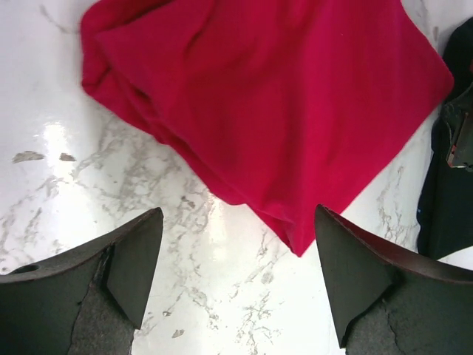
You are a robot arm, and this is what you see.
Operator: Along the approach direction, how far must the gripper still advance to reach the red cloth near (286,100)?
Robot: 8.6cm in the pointing direction.
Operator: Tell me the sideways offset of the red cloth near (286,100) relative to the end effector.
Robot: 3.3cm to the right.
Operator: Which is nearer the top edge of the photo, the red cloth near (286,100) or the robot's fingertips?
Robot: The red cloth near (286,100) is nearer the top of the photo than the robot's fingertips.
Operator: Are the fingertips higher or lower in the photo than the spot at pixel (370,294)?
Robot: In the photo, the fingertips appear higher than the spot at pixel (370,294).
